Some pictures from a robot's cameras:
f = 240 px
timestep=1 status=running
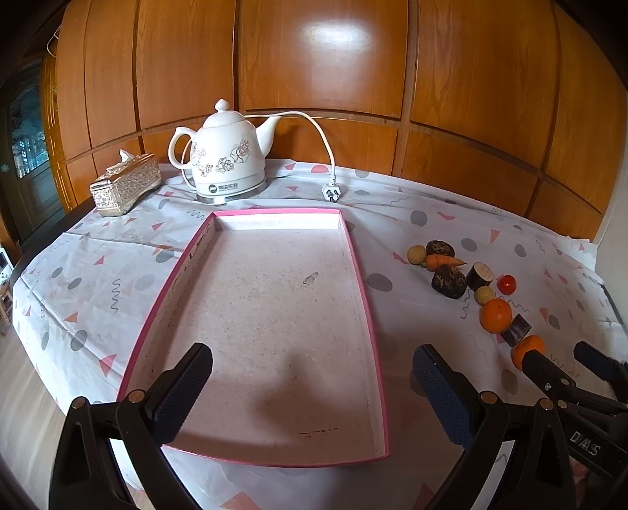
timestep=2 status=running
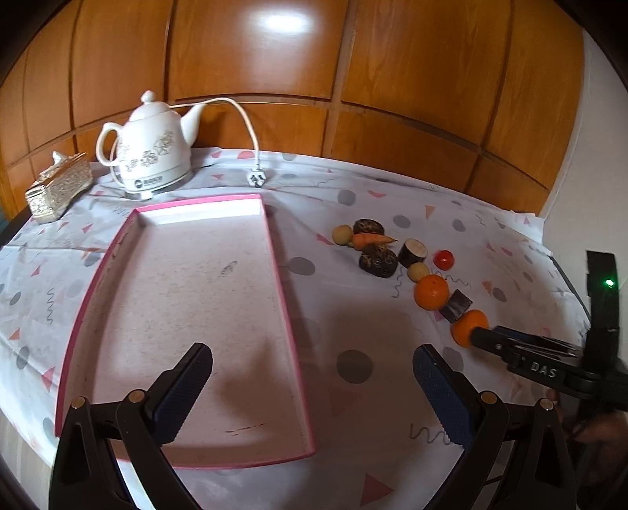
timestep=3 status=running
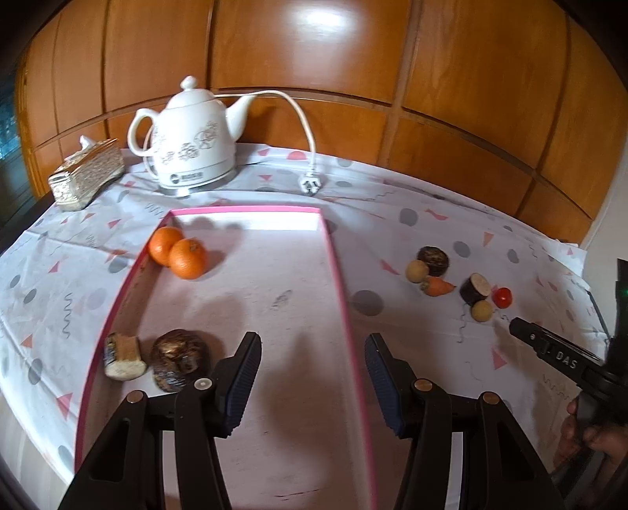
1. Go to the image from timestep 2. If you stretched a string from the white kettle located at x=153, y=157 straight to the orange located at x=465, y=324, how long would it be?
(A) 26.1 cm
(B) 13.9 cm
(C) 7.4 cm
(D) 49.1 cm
D
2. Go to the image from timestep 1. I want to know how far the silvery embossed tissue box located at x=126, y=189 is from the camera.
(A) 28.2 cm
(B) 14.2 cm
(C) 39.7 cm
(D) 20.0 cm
C
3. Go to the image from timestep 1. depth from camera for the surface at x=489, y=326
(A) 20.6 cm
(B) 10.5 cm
A
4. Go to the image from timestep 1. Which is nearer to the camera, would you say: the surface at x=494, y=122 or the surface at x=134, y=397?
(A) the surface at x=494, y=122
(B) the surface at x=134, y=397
B
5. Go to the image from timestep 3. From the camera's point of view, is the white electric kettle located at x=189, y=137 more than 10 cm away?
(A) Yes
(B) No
A
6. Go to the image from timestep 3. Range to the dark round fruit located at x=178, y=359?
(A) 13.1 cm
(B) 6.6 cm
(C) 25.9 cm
A
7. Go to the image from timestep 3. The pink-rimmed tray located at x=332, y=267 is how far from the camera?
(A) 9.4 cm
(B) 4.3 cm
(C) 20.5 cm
C
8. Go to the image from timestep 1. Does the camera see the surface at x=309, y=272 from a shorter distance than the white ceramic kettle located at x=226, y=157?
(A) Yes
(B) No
A
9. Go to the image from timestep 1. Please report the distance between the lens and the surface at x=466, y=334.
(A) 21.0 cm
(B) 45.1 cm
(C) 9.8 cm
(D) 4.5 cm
A
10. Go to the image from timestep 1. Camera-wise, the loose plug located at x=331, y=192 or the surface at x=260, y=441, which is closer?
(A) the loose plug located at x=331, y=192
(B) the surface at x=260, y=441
B
